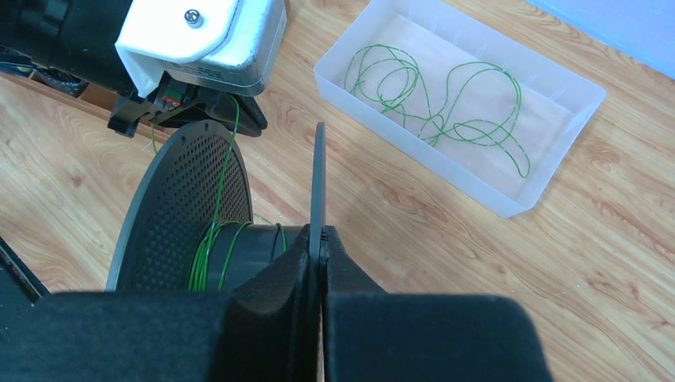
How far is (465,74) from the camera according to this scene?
1.484 ft

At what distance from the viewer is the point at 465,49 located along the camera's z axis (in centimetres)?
45.9

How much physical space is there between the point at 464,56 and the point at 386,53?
4.13 inches

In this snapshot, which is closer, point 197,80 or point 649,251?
point 197,80

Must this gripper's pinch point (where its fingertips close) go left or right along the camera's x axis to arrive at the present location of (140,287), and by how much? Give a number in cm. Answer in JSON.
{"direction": "left", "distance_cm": 6.2}

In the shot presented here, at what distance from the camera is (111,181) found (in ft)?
1.496

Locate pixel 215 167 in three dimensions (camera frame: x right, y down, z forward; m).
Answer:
(-0.065, -0.012, 0.185)

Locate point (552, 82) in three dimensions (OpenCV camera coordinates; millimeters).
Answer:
(265, -129, 412)

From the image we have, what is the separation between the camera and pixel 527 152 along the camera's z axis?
16.55 inches

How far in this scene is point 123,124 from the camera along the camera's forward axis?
0.215m

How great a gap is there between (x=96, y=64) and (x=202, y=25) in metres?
0.089

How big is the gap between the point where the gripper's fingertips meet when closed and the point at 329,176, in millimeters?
288

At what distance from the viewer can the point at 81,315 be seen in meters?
0.032

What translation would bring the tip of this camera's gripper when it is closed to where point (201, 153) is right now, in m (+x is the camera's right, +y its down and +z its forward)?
(-0.060, -0.037, 0.020)

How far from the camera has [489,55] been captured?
1.448ft

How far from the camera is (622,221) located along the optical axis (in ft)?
1.289

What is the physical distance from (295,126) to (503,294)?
0.323m

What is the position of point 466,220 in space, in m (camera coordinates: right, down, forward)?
(0.157, 0.038, 0.407)

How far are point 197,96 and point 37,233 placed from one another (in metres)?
0.436

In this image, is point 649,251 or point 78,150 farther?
point 78,150

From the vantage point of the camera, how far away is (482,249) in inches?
15.65

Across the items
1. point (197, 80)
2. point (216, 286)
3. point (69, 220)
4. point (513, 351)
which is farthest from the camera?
point (69, 220)

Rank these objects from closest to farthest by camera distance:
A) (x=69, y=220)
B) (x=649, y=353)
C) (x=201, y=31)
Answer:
(x=201, y=31) → (x=649, y=353) → (x=69, y=220)

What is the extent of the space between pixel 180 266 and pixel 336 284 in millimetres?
96

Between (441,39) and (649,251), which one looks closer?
(649,251)

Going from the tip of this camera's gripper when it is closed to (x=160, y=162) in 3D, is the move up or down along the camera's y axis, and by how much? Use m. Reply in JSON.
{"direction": "up", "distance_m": 0.030}

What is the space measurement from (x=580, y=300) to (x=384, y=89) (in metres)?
0.338
